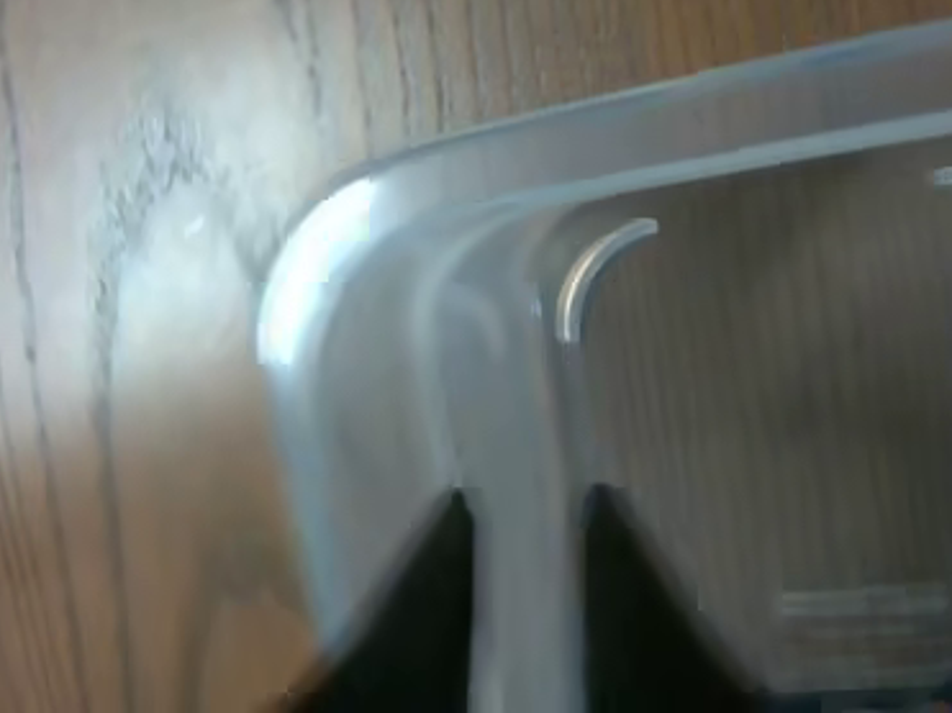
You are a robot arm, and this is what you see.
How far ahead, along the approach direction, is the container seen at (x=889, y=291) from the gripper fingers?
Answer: About 7.6 cm.
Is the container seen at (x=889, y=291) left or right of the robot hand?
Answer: Right.
